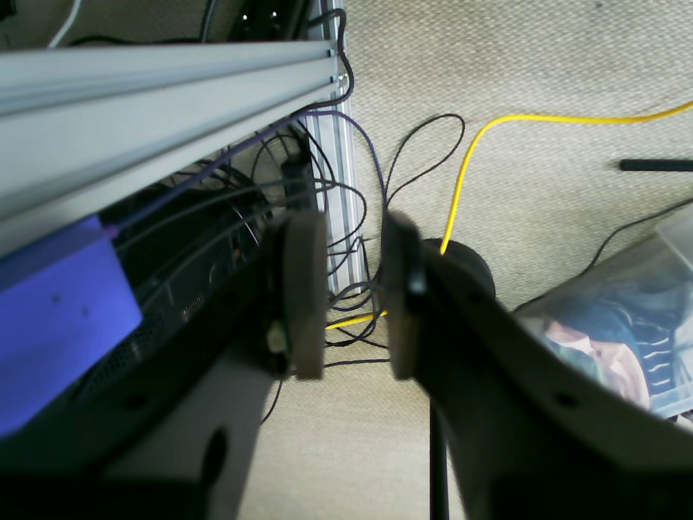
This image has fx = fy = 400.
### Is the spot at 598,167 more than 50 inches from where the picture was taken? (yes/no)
No.

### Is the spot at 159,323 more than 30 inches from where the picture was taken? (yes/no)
No.

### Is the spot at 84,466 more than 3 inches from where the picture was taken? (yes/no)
No.

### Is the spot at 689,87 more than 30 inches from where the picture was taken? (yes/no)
No.

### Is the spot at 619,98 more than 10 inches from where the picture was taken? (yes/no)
Yes.

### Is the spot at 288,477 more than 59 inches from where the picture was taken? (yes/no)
No.

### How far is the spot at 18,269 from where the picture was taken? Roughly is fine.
About 5 inches.

